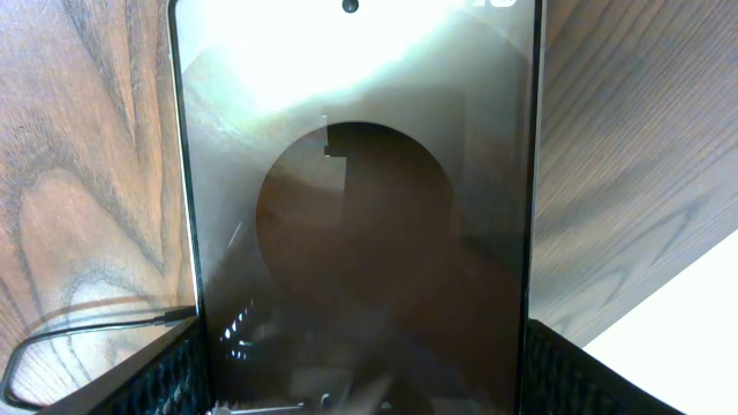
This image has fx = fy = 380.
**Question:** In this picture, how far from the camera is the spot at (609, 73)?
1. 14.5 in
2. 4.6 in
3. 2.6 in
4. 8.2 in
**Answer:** 4.

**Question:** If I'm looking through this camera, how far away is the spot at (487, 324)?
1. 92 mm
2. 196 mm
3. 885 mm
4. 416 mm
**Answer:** 1.

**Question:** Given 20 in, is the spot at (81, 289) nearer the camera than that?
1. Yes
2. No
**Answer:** 1.

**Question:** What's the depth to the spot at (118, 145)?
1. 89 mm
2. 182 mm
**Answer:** 2.

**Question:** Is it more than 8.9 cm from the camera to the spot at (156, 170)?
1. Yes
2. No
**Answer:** 1.

